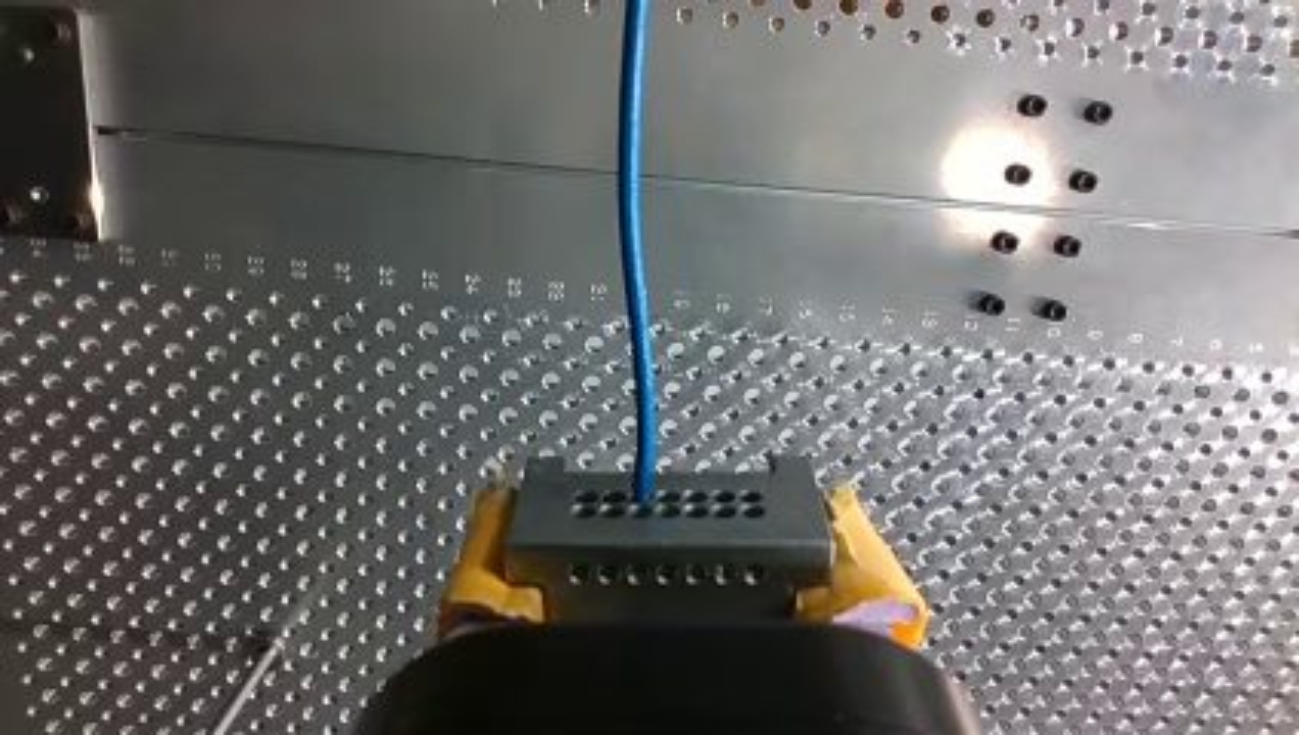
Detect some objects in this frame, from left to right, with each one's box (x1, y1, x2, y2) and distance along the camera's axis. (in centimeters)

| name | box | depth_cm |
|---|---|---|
| black metal plate | [0, 9, 98, 239] | 40.8 |
| black screw | [43, 21, 74, 46] | 39.6 |
| black screw | [974, 294, 1005, 315] | 43.8 |

